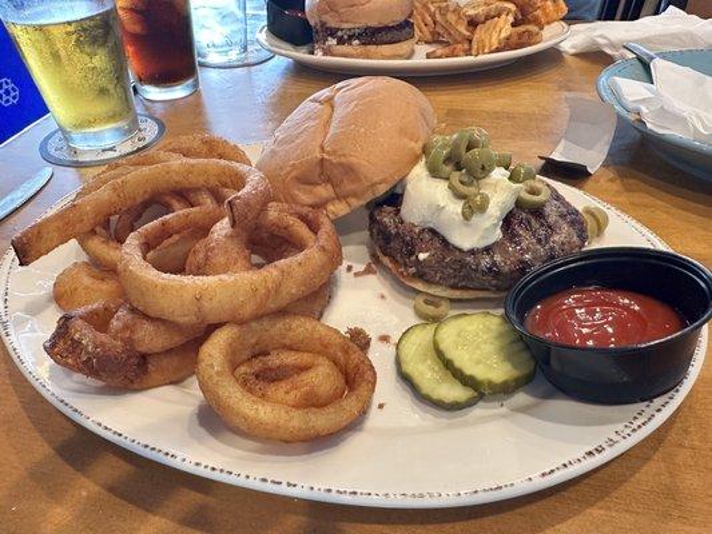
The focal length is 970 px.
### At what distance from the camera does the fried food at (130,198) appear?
Approx. 488 mm.

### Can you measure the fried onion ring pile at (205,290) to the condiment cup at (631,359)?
Approx. 178 mm.

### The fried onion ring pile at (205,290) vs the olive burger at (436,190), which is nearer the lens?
The fried onion ring pile.

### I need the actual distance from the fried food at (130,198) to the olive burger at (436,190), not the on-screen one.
Approx. 154 mm.

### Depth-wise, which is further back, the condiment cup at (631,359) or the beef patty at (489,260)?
The beef patty.

